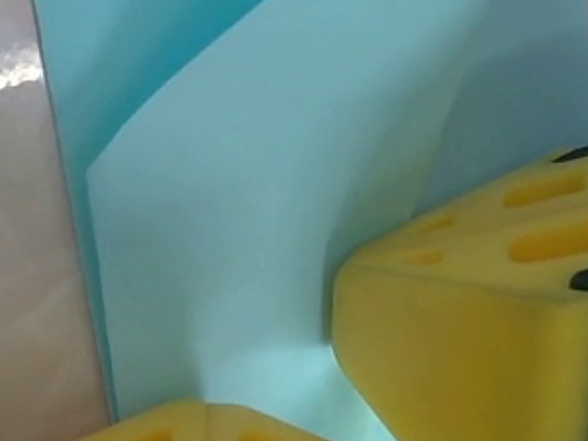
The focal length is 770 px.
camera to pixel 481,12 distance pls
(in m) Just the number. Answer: 0.116
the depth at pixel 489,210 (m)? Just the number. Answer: 0.108
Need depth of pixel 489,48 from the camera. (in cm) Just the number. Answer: 11.8
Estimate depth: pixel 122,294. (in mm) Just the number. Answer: 87
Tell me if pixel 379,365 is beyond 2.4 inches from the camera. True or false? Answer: True
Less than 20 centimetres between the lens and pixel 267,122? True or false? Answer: True
